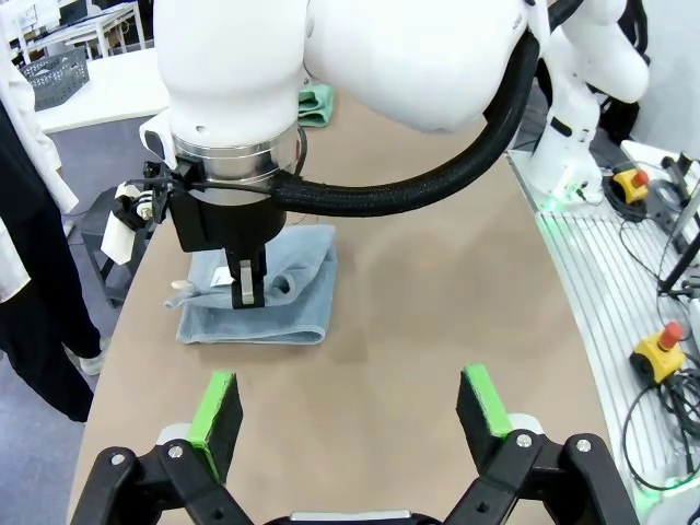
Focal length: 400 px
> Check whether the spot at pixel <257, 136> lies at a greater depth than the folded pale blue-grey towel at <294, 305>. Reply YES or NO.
NO
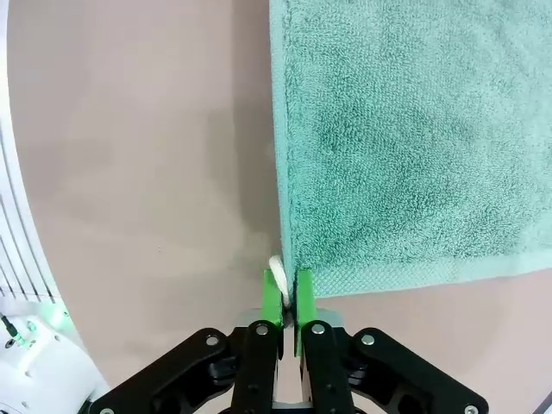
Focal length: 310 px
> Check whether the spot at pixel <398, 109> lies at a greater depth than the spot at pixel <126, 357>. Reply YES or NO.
NO
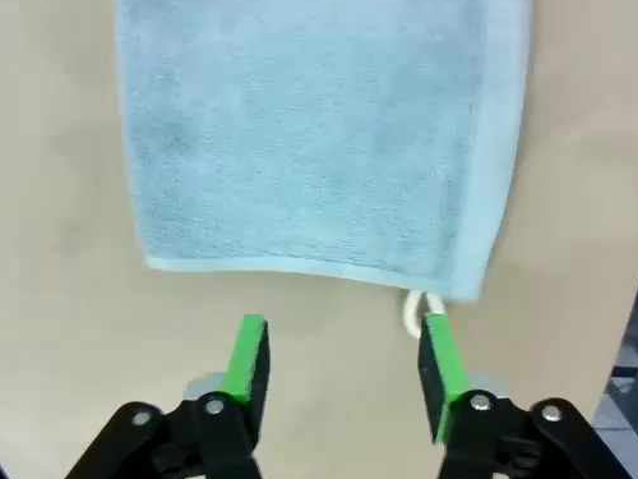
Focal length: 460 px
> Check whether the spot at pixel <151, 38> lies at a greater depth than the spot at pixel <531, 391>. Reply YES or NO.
NO
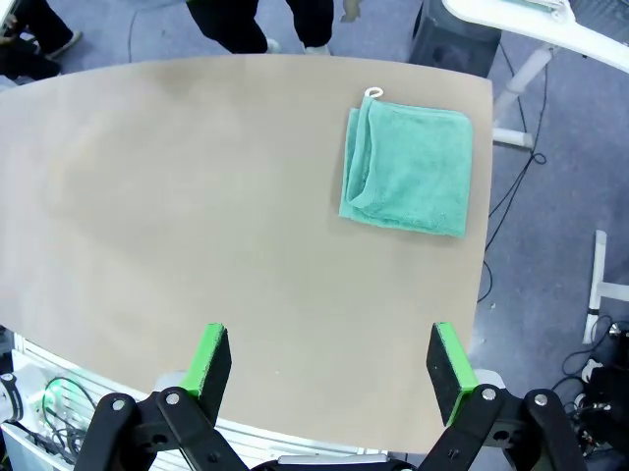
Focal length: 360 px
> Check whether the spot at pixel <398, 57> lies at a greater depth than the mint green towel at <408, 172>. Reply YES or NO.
YES
